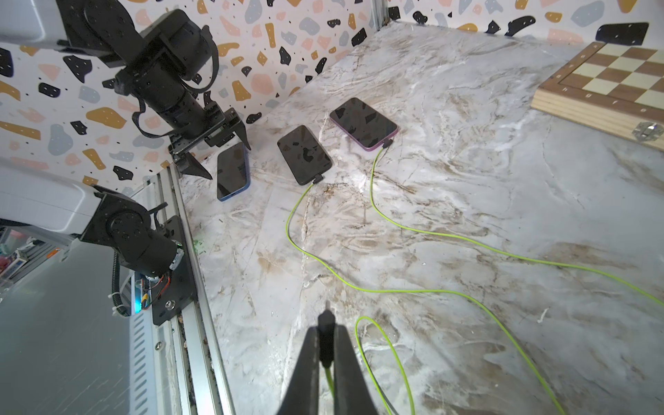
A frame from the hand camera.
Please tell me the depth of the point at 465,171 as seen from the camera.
It's 12.9 inches away.
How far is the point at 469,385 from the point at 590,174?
~10.5 inches
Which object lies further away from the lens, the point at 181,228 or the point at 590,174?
The point at 181,228 is more distant.
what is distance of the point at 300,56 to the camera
Approximately 25.9 inches.
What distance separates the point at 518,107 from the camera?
Looks like 14.1 inches.
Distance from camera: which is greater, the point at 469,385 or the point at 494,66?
Farther: the point at 494,66
